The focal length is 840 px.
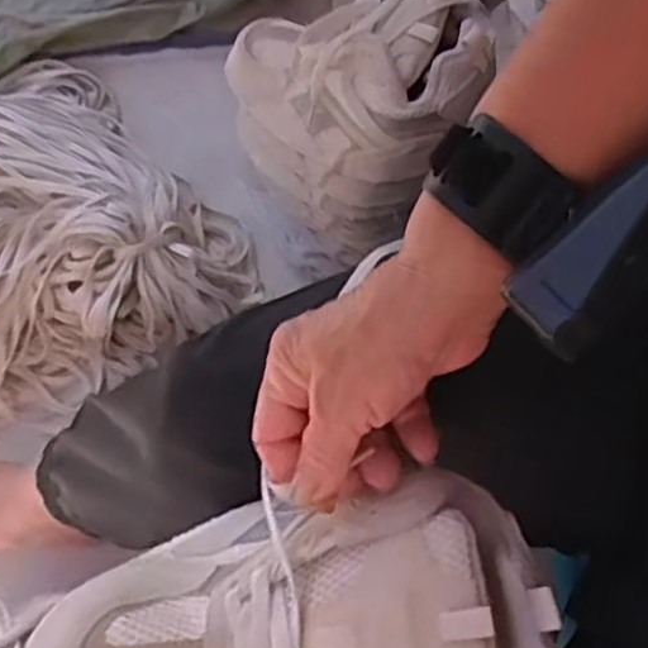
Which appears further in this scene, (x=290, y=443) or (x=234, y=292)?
(x=234, y=292)

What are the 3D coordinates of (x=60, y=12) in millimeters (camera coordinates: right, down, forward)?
(-289, -347, 943)

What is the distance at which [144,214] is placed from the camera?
0.782m

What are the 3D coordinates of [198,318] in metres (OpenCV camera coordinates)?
(-0.110, -0.009, 0.795)

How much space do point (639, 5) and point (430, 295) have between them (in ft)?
0.413

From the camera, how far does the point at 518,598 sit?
14.26 inches

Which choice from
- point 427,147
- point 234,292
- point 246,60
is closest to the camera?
point 427,147

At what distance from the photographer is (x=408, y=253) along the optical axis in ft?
1.029

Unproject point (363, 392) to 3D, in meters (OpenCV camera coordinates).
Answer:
(0.016, 0.025, 0.324)

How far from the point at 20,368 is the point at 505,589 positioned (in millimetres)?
593

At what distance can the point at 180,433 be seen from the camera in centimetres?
43.9

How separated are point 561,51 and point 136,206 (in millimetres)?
568

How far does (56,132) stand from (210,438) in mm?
519

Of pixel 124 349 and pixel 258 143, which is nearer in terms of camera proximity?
pixel 258 143

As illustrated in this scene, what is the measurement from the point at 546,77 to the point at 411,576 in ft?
0.677

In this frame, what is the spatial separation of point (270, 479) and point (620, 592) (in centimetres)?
16.0

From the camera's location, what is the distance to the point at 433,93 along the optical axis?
513 millimetres

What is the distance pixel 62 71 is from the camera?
36.30 inches

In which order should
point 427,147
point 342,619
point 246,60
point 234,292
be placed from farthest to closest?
point 234,292
point 246,60
point 427,147
point 342,619

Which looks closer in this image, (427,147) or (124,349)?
(427,147)

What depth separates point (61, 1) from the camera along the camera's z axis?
94.6 centimetres

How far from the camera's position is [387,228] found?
61.6cm

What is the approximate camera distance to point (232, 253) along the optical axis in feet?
2.781
